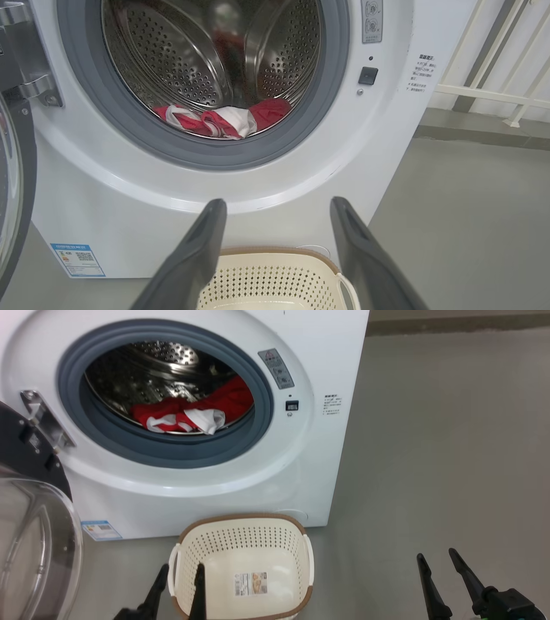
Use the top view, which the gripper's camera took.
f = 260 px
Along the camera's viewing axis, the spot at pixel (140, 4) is 57.9 centimeters out.
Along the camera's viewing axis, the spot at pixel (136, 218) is 42.6 centimeters out.
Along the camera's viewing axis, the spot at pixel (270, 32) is 60.0 centimeters out.
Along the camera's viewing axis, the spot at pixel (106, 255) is 47.1 centimeters out.
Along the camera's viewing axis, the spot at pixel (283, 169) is 42.5 centimeters out.
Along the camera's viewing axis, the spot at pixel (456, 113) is 142.2 centimeters out.
